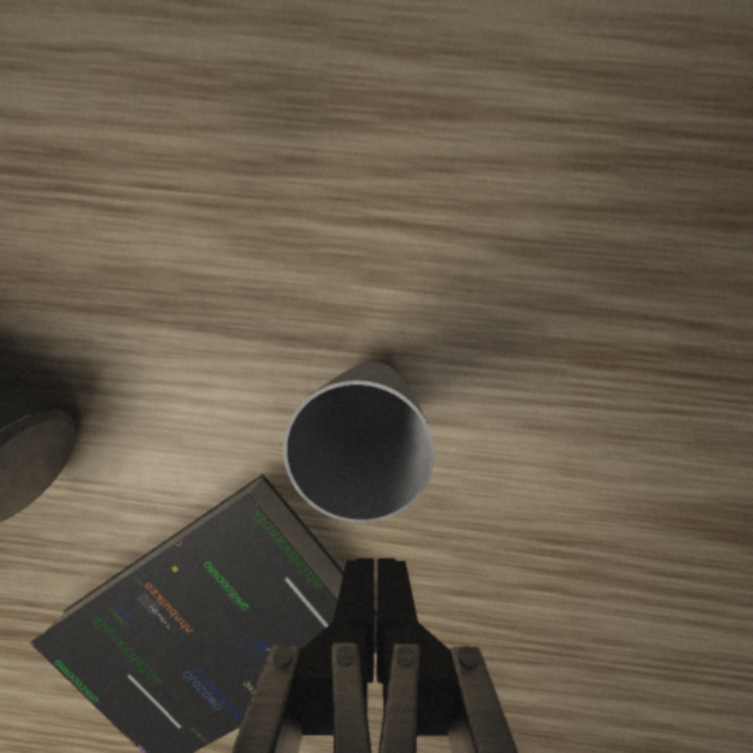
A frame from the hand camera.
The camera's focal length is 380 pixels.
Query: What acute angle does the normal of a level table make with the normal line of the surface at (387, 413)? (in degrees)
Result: 0
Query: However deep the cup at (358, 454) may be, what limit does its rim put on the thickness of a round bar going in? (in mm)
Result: 56
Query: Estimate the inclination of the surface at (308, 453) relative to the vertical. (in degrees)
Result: 5
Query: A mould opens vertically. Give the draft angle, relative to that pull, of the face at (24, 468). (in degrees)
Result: 0
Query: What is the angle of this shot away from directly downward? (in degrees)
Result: 12
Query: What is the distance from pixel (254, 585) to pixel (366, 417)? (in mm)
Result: 127
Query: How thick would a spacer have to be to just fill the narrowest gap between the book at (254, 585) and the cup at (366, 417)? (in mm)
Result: 66
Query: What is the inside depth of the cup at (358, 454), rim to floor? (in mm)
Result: 83
